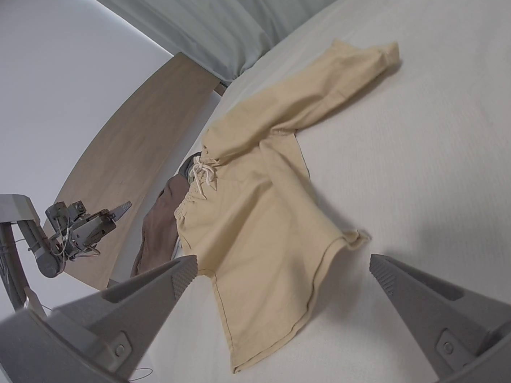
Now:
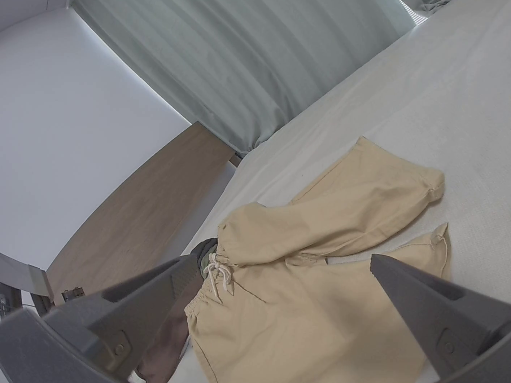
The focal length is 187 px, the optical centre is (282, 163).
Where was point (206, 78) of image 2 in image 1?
[186, 6]
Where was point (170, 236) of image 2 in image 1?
[160, 164]
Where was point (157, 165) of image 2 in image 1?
[142, 98]
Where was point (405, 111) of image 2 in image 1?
[380, 17]
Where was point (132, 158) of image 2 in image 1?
[116, 94]
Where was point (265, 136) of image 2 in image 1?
[250, 62]
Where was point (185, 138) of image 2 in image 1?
[168, 69]
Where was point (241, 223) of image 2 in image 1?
[222, 125]
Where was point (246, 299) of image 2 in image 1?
[226, 187]
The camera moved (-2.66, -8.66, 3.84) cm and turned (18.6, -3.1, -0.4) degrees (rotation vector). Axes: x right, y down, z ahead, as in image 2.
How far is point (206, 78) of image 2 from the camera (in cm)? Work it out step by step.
Match in image 1: (186, 6)
Lens distortion: too large to triangulate
Depth ~ 115.0 cm
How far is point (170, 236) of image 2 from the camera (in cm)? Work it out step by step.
Match in image 1: (160, 164)
Lens distortion: too large to triangulate
Depth ~ 85.5 cm
